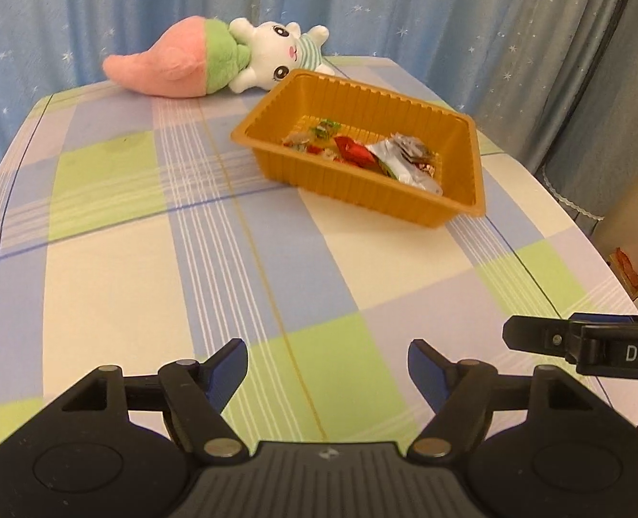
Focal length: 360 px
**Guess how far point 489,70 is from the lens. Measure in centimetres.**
~104.8 centimetres

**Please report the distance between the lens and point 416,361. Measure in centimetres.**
~13.2 centimetres

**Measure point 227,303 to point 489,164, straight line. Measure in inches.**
~17.6 inches

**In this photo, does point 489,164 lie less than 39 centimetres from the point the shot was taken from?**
nope

